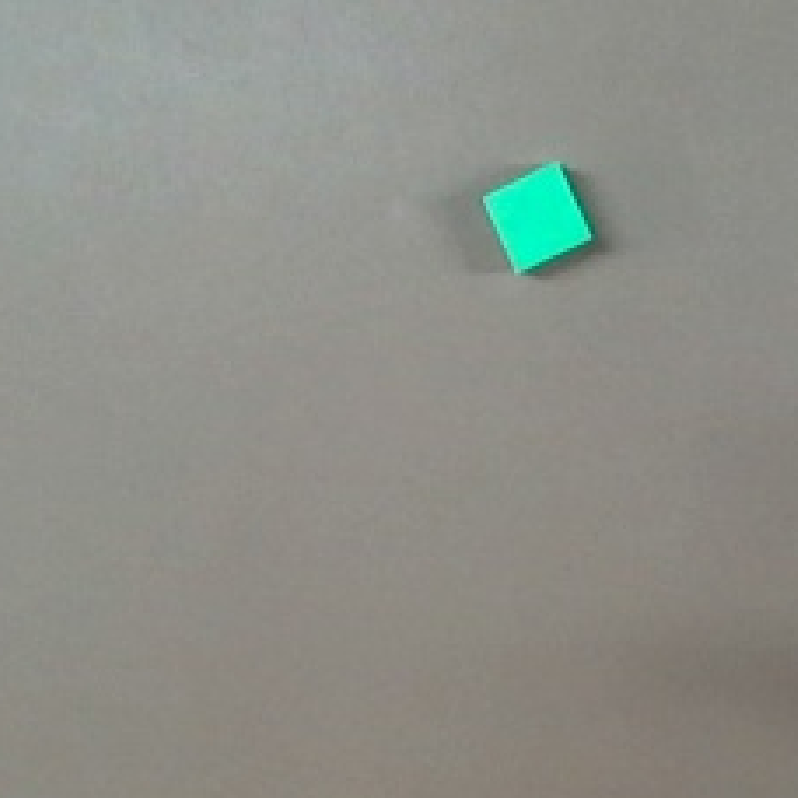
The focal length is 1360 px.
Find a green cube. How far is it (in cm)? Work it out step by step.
Location: (537, 215)
Edge pixels: (496, 237), (583, 200)
Size in the image = sqrt((583 - 496)**2 + (237 - 200)**2) = 95 px
Real size ~ 4.0 cm
Distance from the camera = focal length * real size / size in the image = 1360 * 4.0 / 95 = 57.3 cm
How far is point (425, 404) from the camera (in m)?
0.62
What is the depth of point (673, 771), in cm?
65.6
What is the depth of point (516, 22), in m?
0.58
